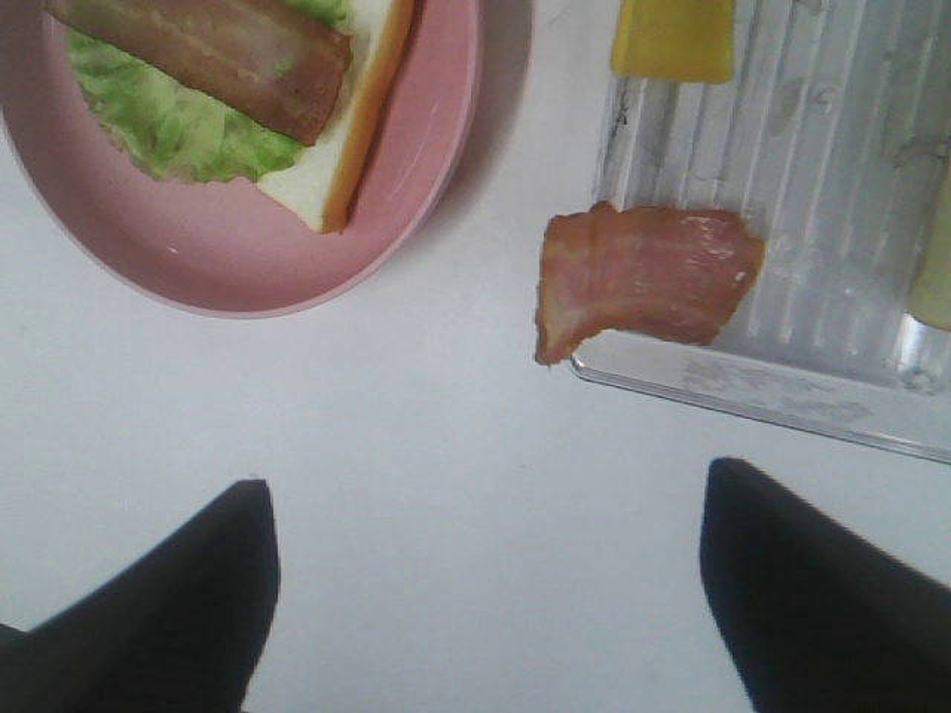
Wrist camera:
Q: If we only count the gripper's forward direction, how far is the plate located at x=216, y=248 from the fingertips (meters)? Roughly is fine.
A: 0.21 metres in the pointing direction.
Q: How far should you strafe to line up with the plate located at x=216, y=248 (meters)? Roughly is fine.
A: 0.11 metres to the left, approximately.
